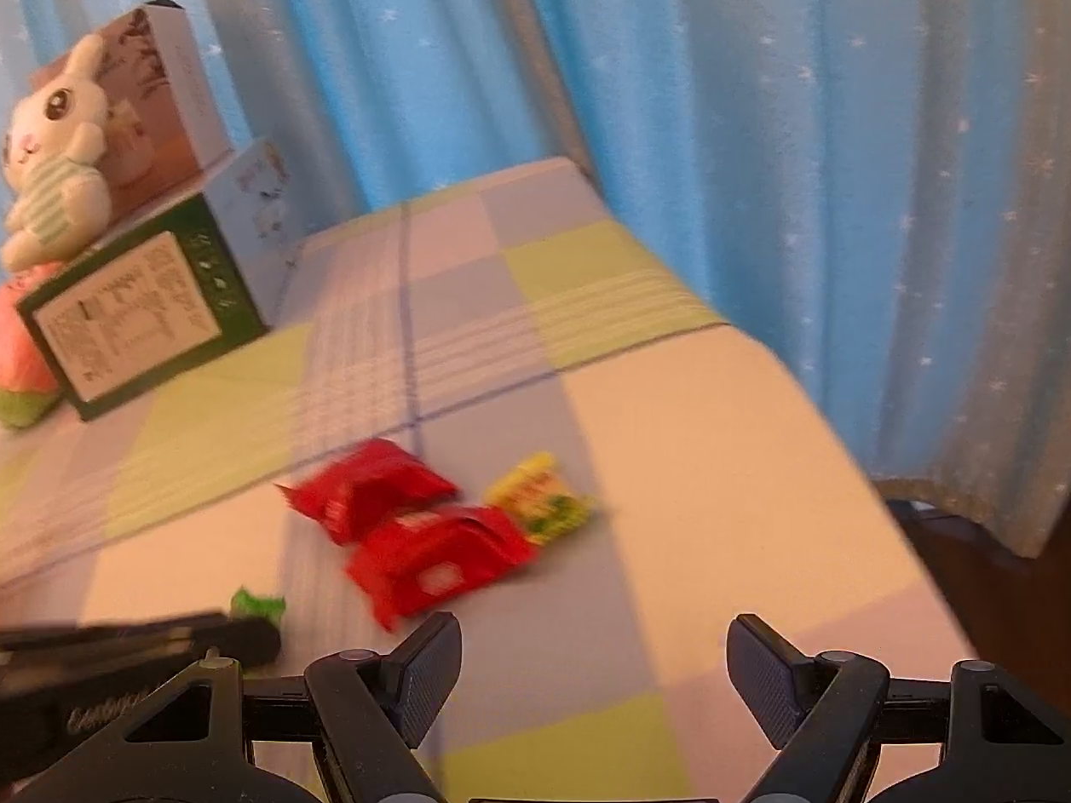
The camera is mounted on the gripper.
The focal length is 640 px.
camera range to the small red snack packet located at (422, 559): 22.1cm
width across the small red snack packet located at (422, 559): 3.3cm
